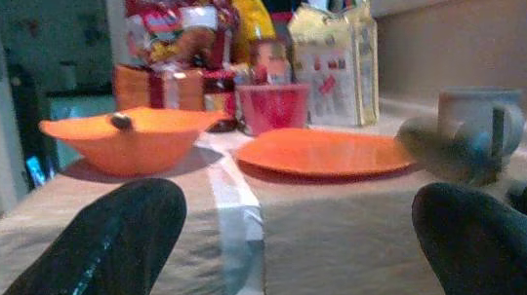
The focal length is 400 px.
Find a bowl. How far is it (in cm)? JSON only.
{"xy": [272, 105], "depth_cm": 61.1}
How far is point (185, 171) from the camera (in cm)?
44.1
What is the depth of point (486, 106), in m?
0.401
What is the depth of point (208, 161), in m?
0.492
